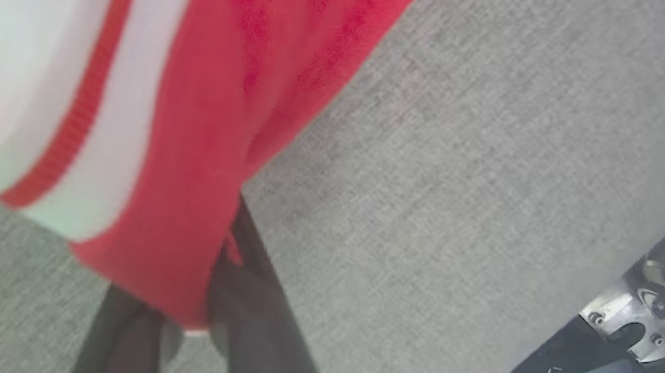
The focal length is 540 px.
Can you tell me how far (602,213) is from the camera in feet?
0.564

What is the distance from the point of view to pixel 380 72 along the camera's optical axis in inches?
5.11

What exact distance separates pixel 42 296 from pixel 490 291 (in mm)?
126

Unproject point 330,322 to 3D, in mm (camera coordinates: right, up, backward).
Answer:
(-1, -38, -157)

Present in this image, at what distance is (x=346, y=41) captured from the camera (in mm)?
119

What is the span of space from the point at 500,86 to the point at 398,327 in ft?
0.241

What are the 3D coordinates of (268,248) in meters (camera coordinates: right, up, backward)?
(-0.016, -0.016, -0.140)

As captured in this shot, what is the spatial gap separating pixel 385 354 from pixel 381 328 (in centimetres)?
1.0

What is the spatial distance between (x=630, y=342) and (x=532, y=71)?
16.65 inches

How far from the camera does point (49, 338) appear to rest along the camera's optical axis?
0.421 ft

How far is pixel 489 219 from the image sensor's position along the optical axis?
15.9 cm

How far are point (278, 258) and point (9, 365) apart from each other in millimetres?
76

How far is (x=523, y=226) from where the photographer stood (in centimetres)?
16.5

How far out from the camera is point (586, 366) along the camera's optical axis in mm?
482

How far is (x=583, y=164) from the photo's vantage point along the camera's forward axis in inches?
6.39

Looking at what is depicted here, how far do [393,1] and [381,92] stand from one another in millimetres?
21

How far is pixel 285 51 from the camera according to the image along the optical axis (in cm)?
10.9

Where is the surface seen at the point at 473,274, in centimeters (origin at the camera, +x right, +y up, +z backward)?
(4.0, -2.5, -16.6)
